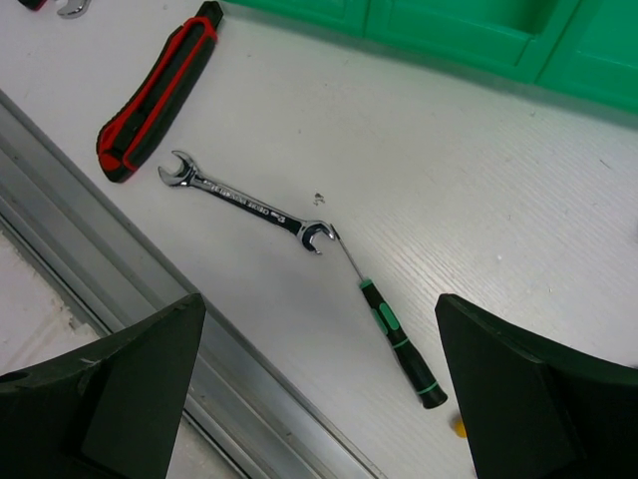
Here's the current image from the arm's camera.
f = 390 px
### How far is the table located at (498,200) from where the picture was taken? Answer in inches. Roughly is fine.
11 in

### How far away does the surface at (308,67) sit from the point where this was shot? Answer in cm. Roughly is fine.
30 cm

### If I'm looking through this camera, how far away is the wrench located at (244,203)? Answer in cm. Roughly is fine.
30 cm

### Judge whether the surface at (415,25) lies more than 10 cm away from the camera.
yep

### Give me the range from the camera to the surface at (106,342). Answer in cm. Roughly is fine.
10 cm

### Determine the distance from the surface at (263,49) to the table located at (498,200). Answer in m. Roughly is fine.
0.21 m

